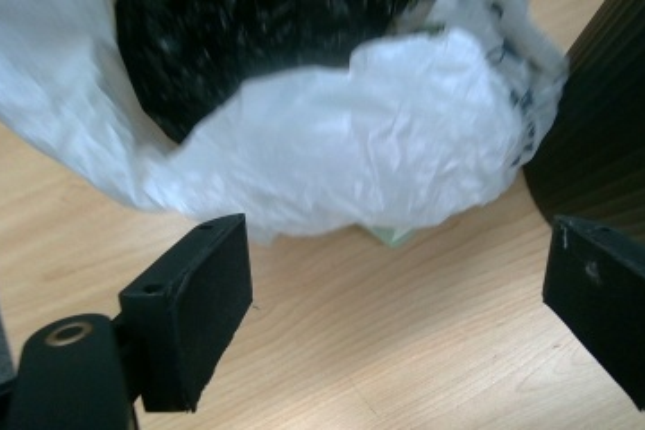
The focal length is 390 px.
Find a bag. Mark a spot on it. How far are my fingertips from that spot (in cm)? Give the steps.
Where the fingertips would meet: at (392, 241), depth ~ 11.4 cm
Bag: at (386, 142), depth ~ 14.8 cm
Ahead = object depth - fingertip depth = 14.8 - 11.4 = 3.4 cm
Right of the fingertips ~ 0.1 cm
Down from the fingertips ~ -3.6 cm
Total distance = sqrt(ahead**2 + right**2 + down**2) = sqrt(3.4**2 + 0.1**2 + (-3.6)**2) = 5.0 cm
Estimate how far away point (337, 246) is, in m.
0.30
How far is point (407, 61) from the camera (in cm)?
16.9
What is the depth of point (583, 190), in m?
0.25
